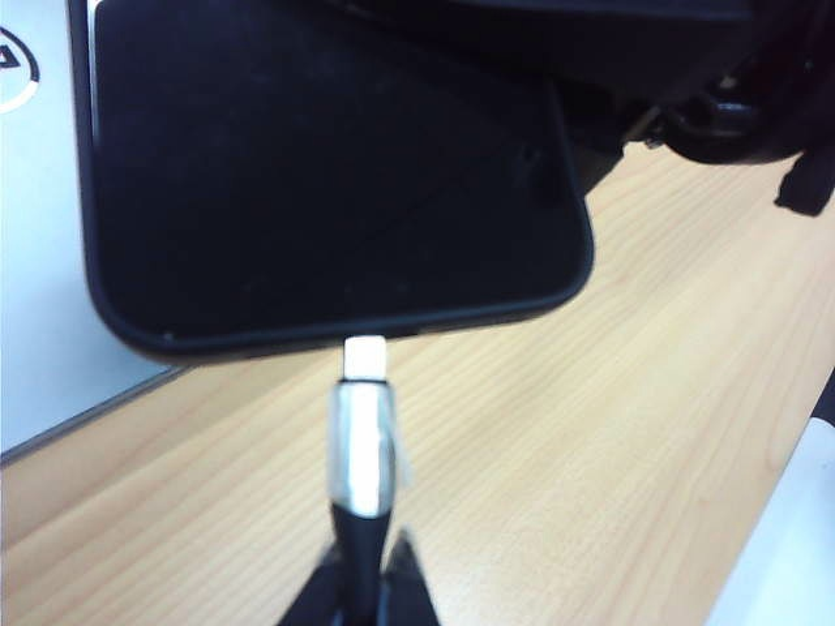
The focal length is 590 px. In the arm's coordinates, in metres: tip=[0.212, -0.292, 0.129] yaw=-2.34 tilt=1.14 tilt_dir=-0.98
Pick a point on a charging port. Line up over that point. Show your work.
Charging port: at (367, 329)
Spot straight below the gripper: (244, 617)
Offset right in the picture ≈ -0.012 m (measured parallel to the ground, though from here the point appears right of the landing spot)
Offset up in the picture ≈ 0.025 m
Picture right, in the arm's axes = (cos(yaw), sin(yaw)) = (cos(-2.34), sin(-2.34)) = (-0.696, -0.718)
Picture up, in the arm's axes = (-sin(yaw), cos(yaw)) = (0.718, -0.696)
Move = offset right * picture right + offset up * picture up = -0.012 * (-0.696, -0.718) + 0.025 * (0.718, -0.696) = (0.026, -0.009) m
New position = tip + move = (0.212, -0.292) + (0.026, -0.009) = (0.238, -0.301) m
Length of the move = sqrt(0.026^2 + (-0.009)^2) = 0.028 m
Lined up before moving (within 0.02 m)? 0.028 >= 0.02, so no
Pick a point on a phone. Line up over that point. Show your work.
Phone: at (328, 162)
Spot straight below the gripper: (244, 617)
Offset right in the picture ≈ -0.023 m (measured parallel to the ground, though from here the point appears right of the landing spot)
Offset up in the picture ≈ 0.049 m
Picture right, in the arm's axes = (cos(yaw), sin(yaw)) = (cos(-2.34), sin(-2.34)) = (-0.696, -0.718)
Picture up, in the arm's axes = (-sin(yaw), cos(yaw)) = (0.718, -0.696)
Move = offset right * picture right + offset up * picture up = -0.023 * (-0.696, -0.718) + 0.049 * (0.718, -0.696) = (0.051, -0.018) m
New position = tip + move = (0.212, -0.292) + (0.051, -0.018) = (0.263, -0.310) m
Length of the move = sqrt(0.051^2 + (-0.018)^2) = 0.054 m
Lined up before moving (within 0.02 m)? 0.054 >= 0.02, so no
